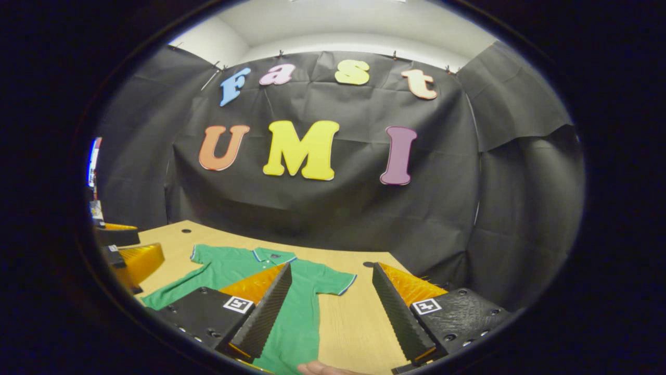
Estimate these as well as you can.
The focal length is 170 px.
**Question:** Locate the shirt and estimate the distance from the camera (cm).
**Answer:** x=302, y=307, 30 centimeters

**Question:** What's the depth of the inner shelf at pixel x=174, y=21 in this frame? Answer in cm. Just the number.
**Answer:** not in the image

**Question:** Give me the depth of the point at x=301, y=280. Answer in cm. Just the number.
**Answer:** 42

